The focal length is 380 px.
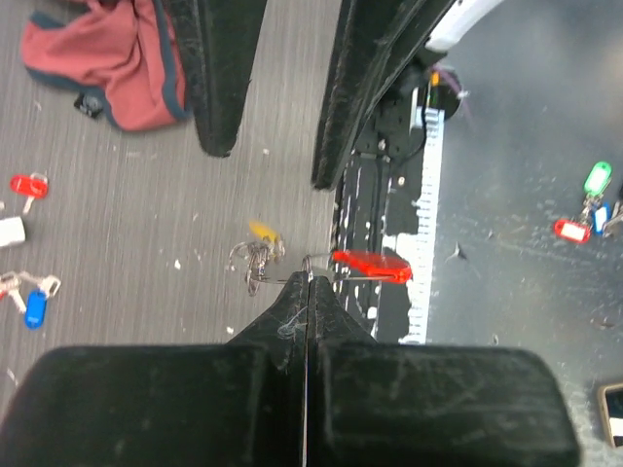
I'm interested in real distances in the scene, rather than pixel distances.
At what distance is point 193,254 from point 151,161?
0.132 metres

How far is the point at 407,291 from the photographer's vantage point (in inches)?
19.59

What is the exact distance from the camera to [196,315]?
0.481 metres

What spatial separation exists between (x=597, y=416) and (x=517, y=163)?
0.354m

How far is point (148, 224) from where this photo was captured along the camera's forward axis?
0.484 meters

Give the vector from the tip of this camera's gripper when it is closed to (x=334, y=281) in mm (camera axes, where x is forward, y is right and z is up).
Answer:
(344, 32, -43)

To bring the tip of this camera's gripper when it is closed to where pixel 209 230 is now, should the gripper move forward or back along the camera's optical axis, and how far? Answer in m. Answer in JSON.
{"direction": "forward", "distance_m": 0.339}

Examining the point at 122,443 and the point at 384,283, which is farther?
the point at 384,283

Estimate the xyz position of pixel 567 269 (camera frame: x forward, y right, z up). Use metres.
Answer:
(0.512, 0.346, -0.046)

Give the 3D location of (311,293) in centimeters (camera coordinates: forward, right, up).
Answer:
(11.7, 0.0, -1.8)

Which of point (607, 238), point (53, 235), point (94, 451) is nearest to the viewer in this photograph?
point (94, 451)

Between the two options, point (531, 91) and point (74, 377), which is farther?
point (531, 91)

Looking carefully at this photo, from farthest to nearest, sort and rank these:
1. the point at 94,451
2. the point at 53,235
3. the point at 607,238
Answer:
the point at 607,238
the point at 53,235
the point at 94,451

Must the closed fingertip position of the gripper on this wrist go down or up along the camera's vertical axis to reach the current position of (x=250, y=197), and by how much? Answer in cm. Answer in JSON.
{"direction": "up", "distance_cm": 6.5}

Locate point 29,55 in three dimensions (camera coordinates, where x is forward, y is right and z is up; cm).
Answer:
(46.2, -34.5, 22.0)

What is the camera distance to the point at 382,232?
500 mm

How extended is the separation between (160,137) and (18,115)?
180 millimetres

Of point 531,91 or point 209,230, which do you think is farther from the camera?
point 531,91

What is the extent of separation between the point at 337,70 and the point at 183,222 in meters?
0.437

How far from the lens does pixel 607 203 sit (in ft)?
1.701

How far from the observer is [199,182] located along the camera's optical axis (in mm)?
491

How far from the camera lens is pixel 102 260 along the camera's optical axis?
1.567 feet

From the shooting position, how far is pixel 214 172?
49.3 cm

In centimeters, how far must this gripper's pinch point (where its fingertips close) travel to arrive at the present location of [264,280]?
34.6

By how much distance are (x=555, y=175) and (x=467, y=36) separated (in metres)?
0.227

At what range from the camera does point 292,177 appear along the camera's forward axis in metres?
0.499

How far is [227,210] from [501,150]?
0.378 metres
